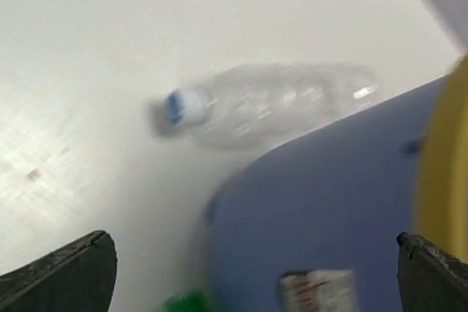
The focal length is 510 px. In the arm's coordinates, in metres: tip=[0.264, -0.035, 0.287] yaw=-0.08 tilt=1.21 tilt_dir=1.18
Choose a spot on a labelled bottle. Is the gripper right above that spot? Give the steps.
Labelled bottle: at (252, 104)
Going straight down, the gripper lands at: (27, 274)
Error right in the picture ≈ 0.148 m
Error up in the picture ≈ 0.143 m
Picture right, in the arm's axes = (cos(yaw), sin(yaw)) = (cos(-0.08), sin(-0.08)) = (0.997, -0.080)
Picture up, in the arm's axes = (-sin(yaw), cos(yaw)) = (0.080, 0.997)
Move = error right * picture right + error up * picture up = 0.148 * (0.997, -0.080) + 0.143 * (0.080, 0.997) = (0.159, 0.131) m
Target = tip + move = (0.264, -0.035) + (0.159, 0.131) = (0.423, 0.096) m
Distance to move = sqrt(0.159^2 + 0.131^2) = 0.206 m
Lined up (within 0.02 m)? 0.206 >= 0.02, so no
